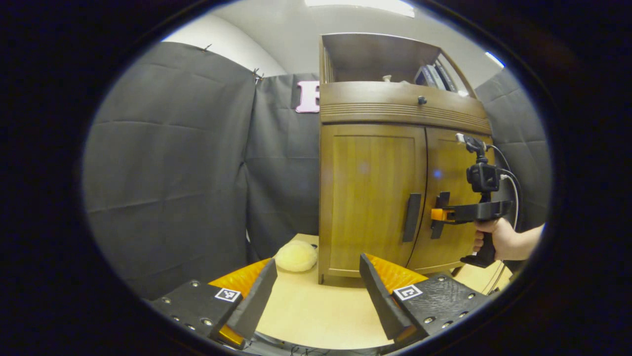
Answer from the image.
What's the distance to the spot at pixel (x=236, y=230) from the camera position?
Roughly 83.4 cm
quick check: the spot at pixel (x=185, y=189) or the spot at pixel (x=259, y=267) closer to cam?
The spot at pixel (x=259, y=267)
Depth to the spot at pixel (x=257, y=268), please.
Roughly 11.9 cm
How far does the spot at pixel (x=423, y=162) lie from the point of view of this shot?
Roughly 33.2 cm
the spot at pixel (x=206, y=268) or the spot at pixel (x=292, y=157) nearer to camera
The spot at pixel (x=206, y=268)
